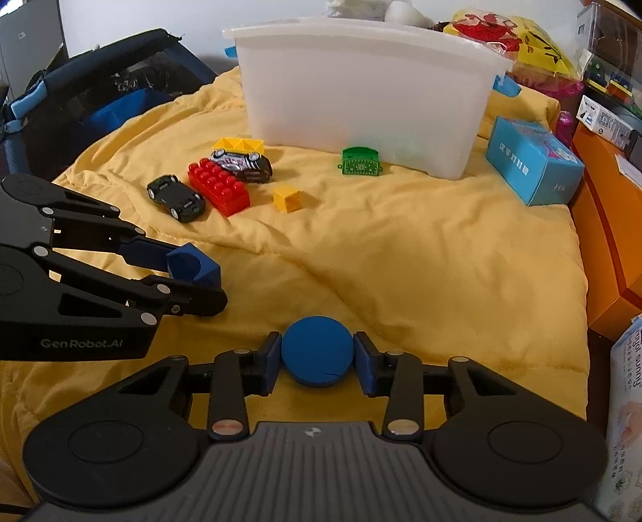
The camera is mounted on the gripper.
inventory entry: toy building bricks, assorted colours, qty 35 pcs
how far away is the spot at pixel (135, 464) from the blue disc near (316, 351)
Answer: roughly 0.10 metres
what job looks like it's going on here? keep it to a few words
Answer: picking up and sorting small toys
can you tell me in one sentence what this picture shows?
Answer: two black grippers are holding blue pieces over a yellow padded cloth, with small toys, a white plastic tub and some boxes further back.
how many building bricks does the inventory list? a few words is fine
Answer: 35 pcs
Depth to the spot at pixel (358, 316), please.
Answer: Its depth is about 0.18 metres.
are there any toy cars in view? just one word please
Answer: yes
